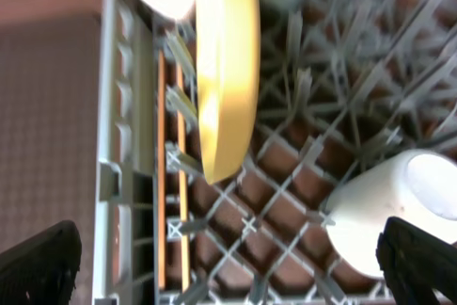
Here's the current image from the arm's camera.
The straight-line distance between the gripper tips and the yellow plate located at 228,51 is 0.087 metres.
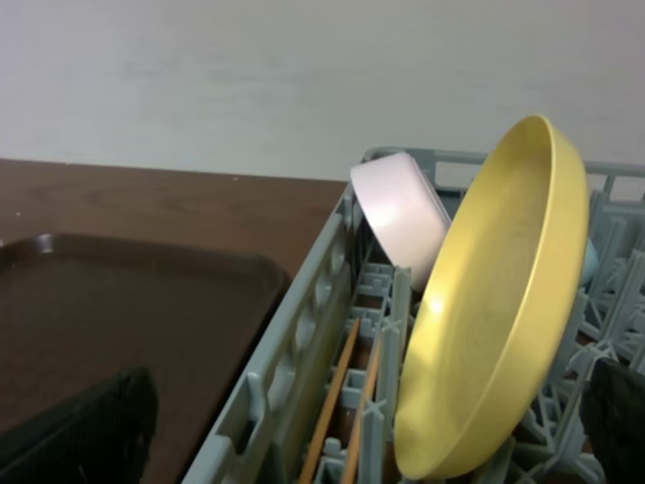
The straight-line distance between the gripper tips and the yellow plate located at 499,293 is 0.174 metres.
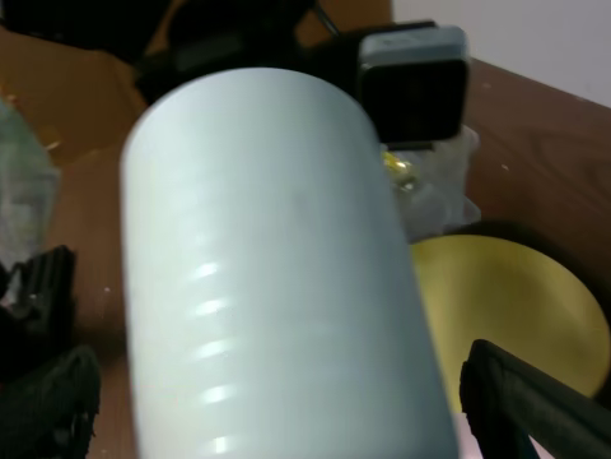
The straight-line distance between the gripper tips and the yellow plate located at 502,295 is 0.328 metres.
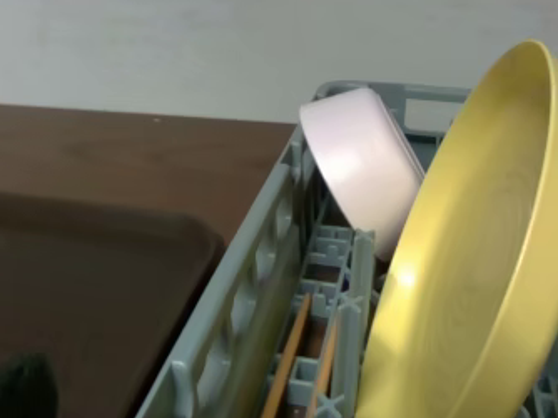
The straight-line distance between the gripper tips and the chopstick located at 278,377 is 0.202 metres.
